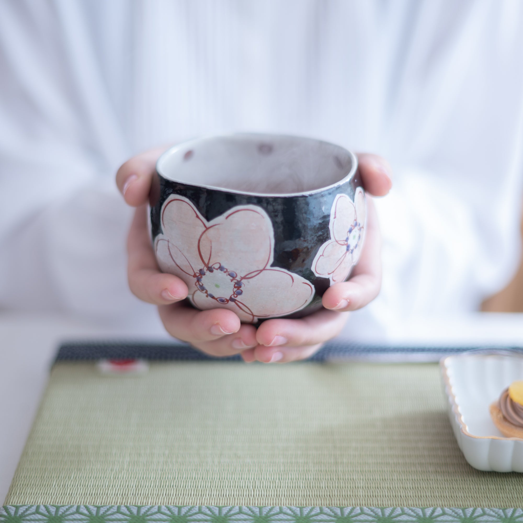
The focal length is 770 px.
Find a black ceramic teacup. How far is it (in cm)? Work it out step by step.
Position in the image: (257, 221)
Edge pixels: (150, 215), (364, 226)
Size in pixels = sqrt((364 - 150)^2 + (226 - 215)^2) = 214 px
Actual size: about 12.0 cm
Distance from the camera = focal length * actual size / size in pixels = 770 * 12.0 / 214 = 43.2 cm
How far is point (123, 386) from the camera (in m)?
0.540
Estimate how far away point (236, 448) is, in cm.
48.5
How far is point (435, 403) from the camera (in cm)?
52.2
